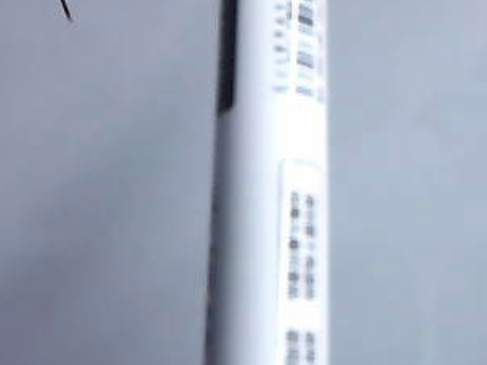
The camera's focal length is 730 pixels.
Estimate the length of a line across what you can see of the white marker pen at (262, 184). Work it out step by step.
Physical size ≈ 1.3 cm
Edge pixels: (215, 184), (326, 184)
Apparent size = 326 - 215 = 111 px
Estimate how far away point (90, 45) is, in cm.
32.5
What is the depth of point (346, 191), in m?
0.353
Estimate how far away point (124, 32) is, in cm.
32.2
